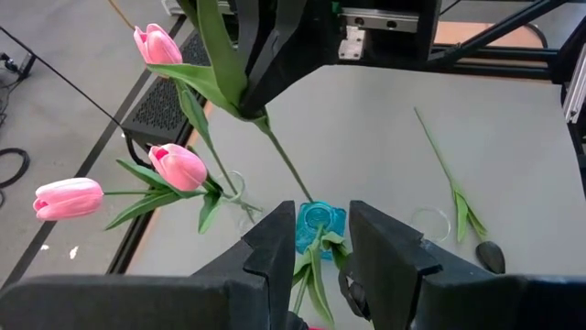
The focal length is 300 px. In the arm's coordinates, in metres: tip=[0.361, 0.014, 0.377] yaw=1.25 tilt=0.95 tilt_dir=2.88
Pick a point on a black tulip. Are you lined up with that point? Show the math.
Black tulip: pixel (489, 252)
Going straight down, the gripper lands at: (326, 329)
Gap right in the picture: about 0.243 m
Gap up in the picture: about 0.092 m
Picture right, in the arm's axes = (cos(yaw), sin(yaw)) = (cos(1.25), sin(1.25)) = (0.315, 0.949)
Picture up, in the arm's axes = (-sin(yaw), cos(yaw)) = (-0.949, 0.315)
Move = gap right * picture right + gap up * picture up = 0.243 * (0.315, 0.949) + 0.092 * (-0.949, 0.315) = (-0.011, 0.260) m
New position = tip + move = (0.361, 0.014) + (-0.011, 0.260) = (0.350, 0.274) m
Distance to move = sqrt((-0.011)^2 + 0.260^2) = 0.260 m
Lined up (within 0.02 m)? 0.260 >= 0.02, so no
